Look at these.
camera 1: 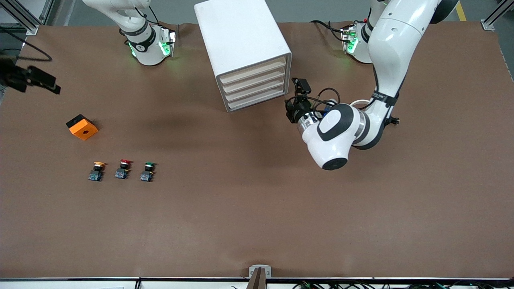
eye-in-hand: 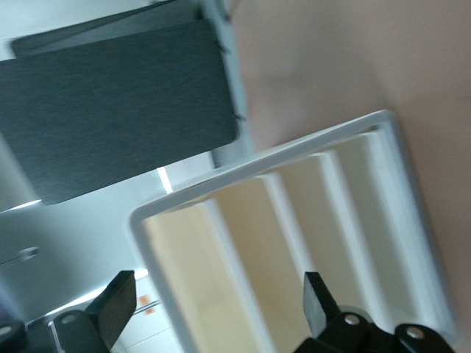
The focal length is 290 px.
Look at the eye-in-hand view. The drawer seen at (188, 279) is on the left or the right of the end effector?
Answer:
left
